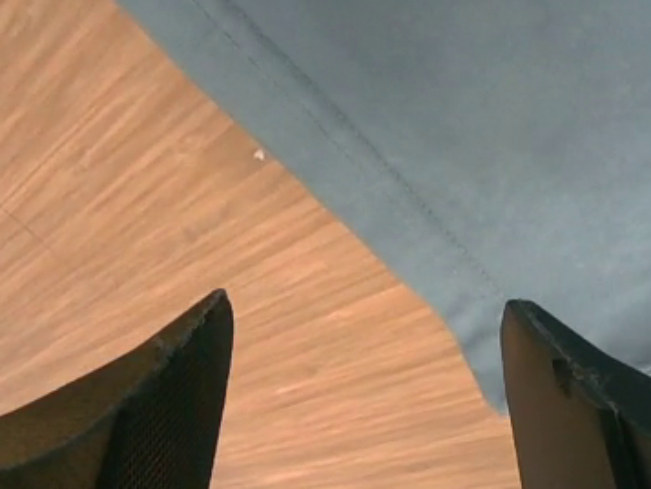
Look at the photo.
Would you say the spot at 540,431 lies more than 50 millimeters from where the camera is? Yes
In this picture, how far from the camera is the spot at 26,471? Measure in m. 0.064 meters
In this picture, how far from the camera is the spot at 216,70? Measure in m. 0.173 meters
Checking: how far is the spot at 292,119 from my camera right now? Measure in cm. 17.7 centimeters
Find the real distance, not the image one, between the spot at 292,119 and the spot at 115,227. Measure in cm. 8.5 centimeters
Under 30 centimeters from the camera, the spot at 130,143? Yes
